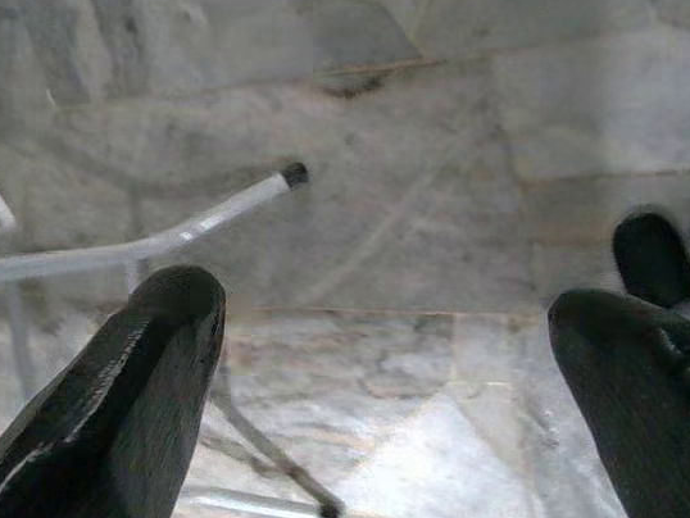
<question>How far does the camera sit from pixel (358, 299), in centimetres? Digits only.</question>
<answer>66.0</answer>
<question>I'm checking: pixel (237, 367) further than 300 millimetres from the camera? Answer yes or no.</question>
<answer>Yes</answer>
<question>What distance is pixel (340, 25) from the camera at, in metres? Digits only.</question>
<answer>0.632</answer>
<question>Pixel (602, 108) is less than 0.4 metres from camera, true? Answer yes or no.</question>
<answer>No</answer>
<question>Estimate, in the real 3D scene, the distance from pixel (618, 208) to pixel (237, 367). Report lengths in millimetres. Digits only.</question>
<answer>528</answer>
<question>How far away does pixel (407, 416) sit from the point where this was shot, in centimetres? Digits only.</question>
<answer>65.8</answer>
